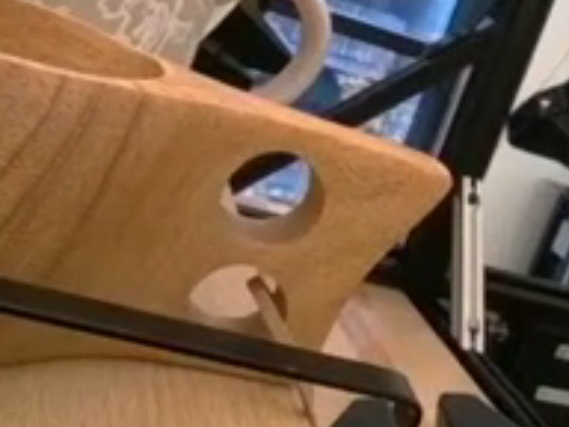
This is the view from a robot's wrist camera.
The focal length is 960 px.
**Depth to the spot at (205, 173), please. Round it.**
Approx. 8 inches.

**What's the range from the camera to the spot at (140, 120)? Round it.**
Approx. 7 inches.

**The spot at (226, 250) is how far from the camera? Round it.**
Approx. 9 inches.

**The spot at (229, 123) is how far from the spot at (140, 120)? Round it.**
Approx. 1 inch.

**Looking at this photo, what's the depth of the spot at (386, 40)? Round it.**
Approx. 142 inches.

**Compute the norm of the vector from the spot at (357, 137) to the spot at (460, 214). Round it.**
Approx. 23 inches.

